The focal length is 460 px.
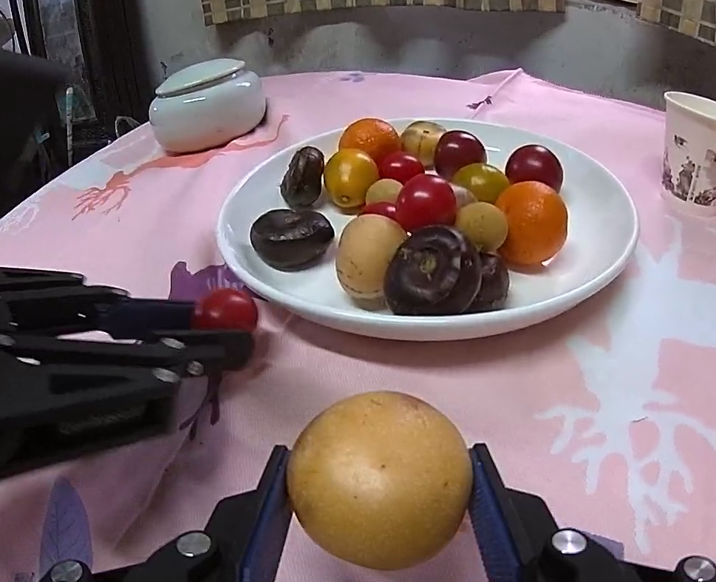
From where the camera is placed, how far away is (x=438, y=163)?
0.312 m

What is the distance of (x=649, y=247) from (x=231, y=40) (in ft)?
4.254

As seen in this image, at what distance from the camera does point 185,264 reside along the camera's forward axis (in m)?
0.273

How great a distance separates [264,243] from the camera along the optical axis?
0.248 meters

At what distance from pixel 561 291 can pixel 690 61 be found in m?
0.866

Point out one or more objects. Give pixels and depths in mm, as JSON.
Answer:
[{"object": "tan fruit", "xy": [380, 478], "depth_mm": 91}, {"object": "lidded white jar", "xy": [206, 106], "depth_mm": 441}, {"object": "tomato", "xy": [225, 310], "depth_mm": 193}, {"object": "pink tablecloth", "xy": [684, 486], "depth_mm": 130}, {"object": "paper cup", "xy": [703, 153], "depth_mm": 242}, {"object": "plate", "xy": [604, 214], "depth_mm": 252}]

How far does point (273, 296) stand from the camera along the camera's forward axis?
7.79 inches

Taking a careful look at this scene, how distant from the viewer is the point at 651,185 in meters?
0.304

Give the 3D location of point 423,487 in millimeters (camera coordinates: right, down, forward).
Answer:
(14, 42, 91)

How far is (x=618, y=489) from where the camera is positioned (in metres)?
0.138

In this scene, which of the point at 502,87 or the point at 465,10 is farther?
the point at 465,10

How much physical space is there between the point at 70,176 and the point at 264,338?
44.0 cm

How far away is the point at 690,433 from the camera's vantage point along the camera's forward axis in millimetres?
146

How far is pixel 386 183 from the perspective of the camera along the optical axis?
0.281 metres

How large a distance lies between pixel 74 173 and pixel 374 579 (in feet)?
1.866

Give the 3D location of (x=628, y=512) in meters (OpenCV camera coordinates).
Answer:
(0.099, 0.078, 0.130)

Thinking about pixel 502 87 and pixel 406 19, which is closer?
pixel 502 87

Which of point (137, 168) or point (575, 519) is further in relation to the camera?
point (137, 168)
